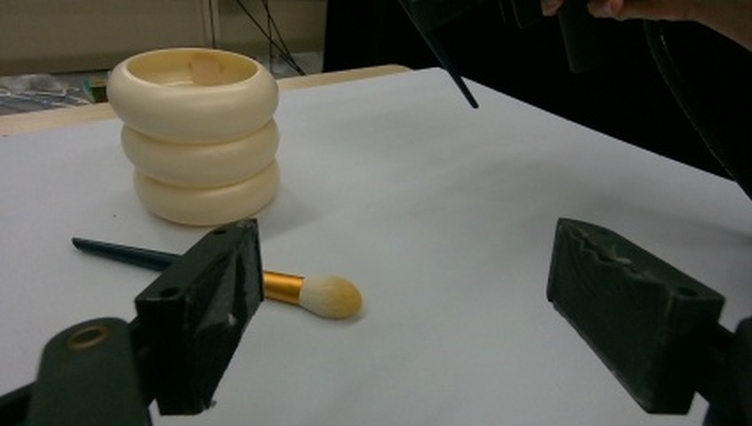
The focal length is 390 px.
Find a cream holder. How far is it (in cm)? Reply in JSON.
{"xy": [194, 96], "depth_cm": 21.7}
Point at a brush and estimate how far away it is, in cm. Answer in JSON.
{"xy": [325, 295], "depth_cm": 21.5}
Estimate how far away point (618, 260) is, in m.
0.077
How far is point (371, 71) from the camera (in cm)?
68.3
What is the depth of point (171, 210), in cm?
25.3
